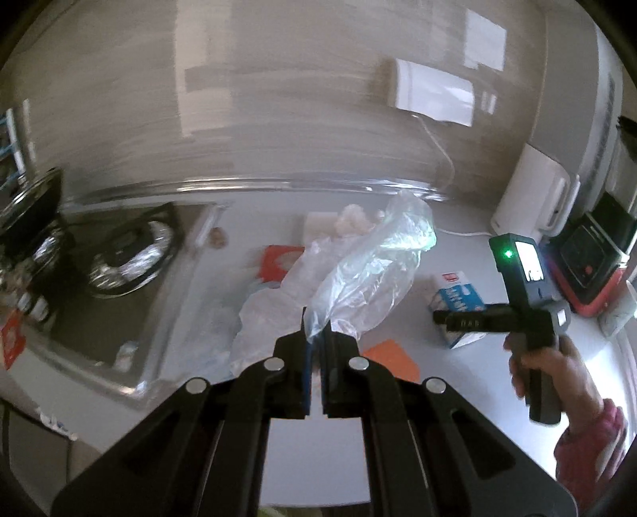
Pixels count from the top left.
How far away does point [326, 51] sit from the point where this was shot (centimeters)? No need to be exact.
Approx. 35 cm.
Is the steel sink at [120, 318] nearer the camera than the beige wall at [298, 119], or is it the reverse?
The steel sink.
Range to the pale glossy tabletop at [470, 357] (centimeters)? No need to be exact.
Approx. 26 cm.
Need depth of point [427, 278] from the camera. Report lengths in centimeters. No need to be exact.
Approx. 37 cm.
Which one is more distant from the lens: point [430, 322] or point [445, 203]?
Point [445, 203].
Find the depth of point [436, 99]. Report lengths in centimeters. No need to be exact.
Approx. 37 cm.
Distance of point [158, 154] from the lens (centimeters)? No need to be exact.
Approx. 48 cm.
